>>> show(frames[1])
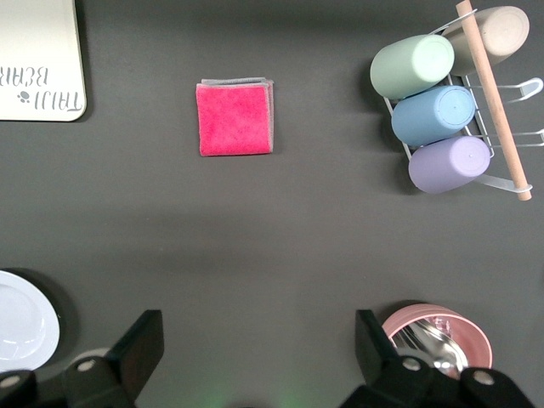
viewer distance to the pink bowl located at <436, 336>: 57 centimeters.
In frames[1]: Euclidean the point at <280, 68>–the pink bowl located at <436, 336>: 53 centimeters.
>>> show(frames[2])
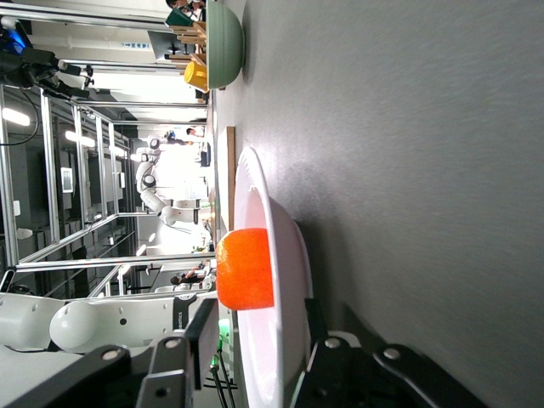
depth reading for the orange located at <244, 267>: 22 centimeters.
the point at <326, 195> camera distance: 19 centimeters.
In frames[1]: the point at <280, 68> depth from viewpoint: 53 centimeters.
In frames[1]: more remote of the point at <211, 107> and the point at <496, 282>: The point at <496, 282>.
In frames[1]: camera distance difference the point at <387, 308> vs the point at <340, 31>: 11 centimeters.
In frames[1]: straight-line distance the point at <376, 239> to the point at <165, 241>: 39 centimeters.
